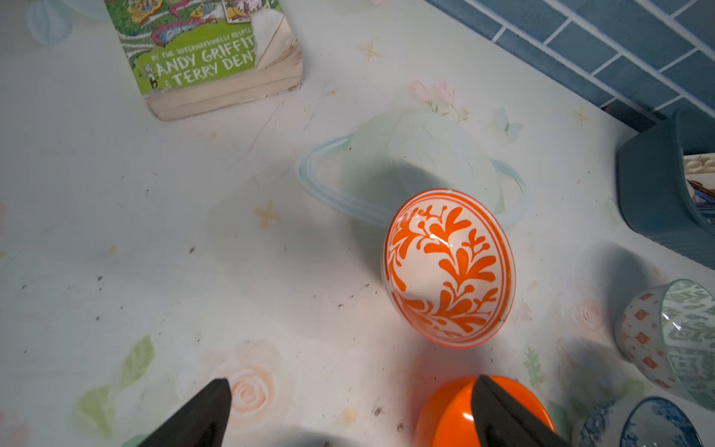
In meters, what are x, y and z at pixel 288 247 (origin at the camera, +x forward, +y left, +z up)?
(0.220, 0.054, -0.007)

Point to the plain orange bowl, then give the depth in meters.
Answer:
(442, 422), 0.170 meters

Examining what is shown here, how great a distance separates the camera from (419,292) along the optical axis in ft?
0.750

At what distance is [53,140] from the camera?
18.7 cm

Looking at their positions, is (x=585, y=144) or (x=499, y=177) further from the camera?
(x=585, y=144)

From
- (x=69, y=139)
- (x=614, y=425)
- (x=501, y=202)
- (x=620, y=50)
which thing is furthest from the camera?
(x=620, y=50)

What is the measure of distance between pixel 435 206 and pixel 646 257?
0.374 metres

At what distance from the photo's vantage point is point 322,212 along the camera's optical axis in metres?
0.235

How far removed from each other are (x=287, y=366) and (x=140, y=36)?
0.871 ft

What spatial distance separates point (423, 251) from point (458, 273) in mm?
37

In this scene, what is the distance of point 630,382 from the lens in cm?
29.1

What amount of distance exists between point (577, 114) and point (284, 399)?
53.1 cm

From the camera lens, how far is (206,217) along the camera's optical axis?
206mm

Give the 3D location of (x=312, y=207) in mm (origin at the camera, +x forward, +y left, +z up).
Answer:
(233, 35, 27)

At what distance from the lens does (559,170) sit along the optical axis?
1.119ft

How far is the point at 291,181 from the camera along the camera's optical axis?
0.233 meters

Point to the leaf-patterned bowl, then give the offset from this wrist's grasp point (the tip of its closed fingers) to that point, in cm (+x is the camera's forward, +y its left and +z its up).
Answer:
(448, 267), offset (14.3, -9.4, 2.5)

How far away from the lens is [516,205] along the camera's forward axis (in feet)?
0.994

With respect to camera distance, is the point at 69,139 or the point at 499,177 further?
the point at 499,177
